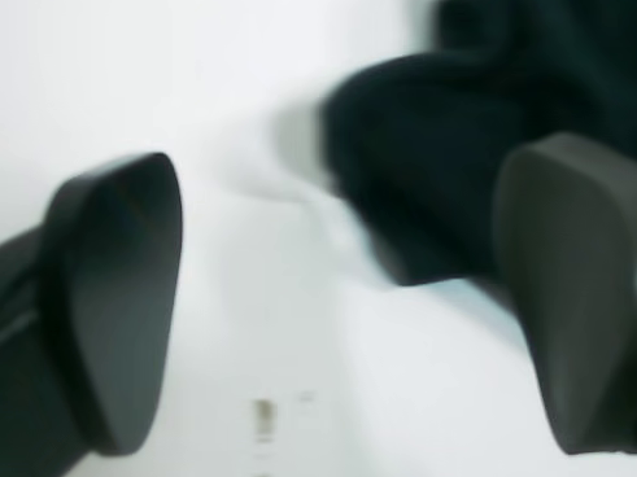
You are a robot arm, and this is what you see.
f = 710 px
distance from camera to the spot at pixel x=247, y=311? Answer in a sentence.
The distance from the camera to the spot at pixel x=247, y=311 is 0.192 m.

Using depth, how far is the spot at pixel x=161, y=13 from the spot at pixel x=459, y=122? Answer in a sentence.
Taking depth into account, the spot at pixel x=161, y=13 and the spot at pixel x=459, y=122 are 0.108 m apart.

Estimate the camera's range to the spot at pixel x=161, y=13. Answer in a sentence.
The z-distance from the camera to the spot at pixel x=161, y=13 is 0.235 m.

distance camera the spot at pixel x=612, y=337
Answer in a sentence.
The distance from the camera to the spot at pixel x=612, y=337 comes out to 0.077 m.

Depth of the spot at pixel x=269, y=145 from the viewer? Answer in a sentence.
The z-distance from the camera to the spot at pixel x=269, y=145 is 0.214 m.

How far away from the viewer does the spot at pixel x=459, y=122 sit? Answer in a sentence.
The z-distance from the camera to the spot at pixel x=459, y=122 is 0.194 m.

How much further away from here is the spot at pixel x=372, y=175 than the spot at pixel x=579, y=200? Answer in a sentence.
Along the optical axis, the spot at pixel x=372, y=175 is offset behind the spot at pixel x=579, y=200 by 0.112 m.

